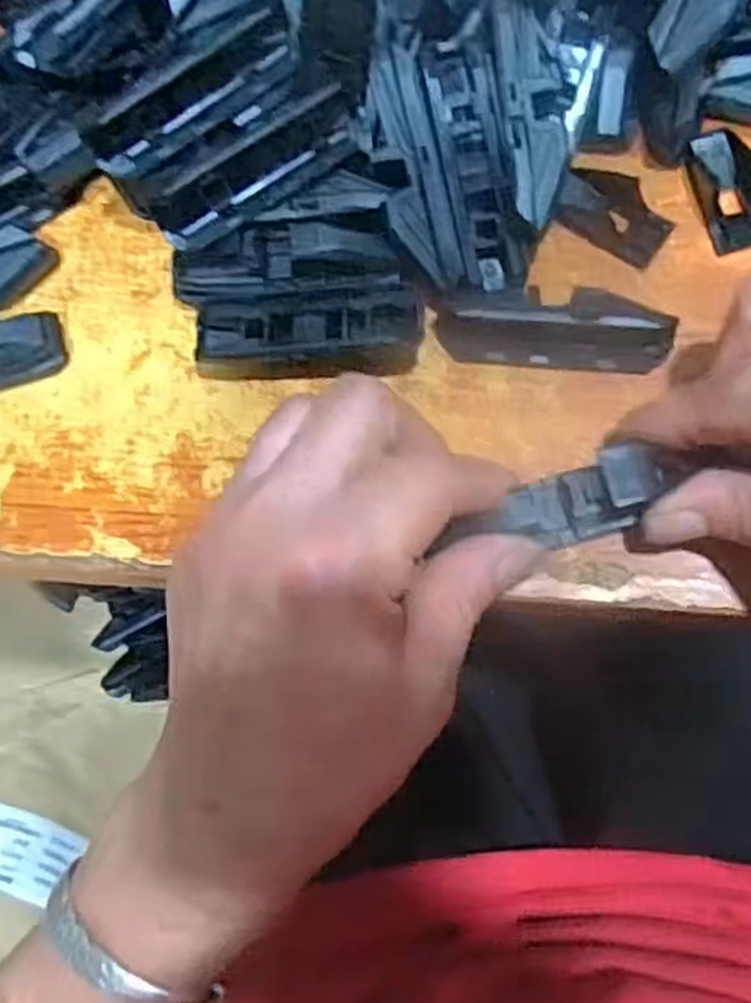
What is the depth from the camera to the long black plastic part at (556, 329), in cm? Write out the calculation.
Edge pixels: (435, 320), (676, 335)
Real size across the view: about 7.6 cm
Size in the image = sqrt((676 - 435)^2 + (335 - 320)^2) = 241 px
Focal length: about 870 px
Distance = focal length * real size / size in the image = 870 * 7.6 / 241 = 27.4 cm
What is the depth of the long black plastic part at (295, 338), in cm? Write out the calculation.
Edge pixels: (197, 338), (423, 329)
Real size across the view: about 7.2 cm
Size in the image = sqrt((423 - 197)^2 + (338 - 329)^2) = 226 px
Distance = focal length * real size / size in the image = 870 * 7.2 / 226 = 27.7 cm
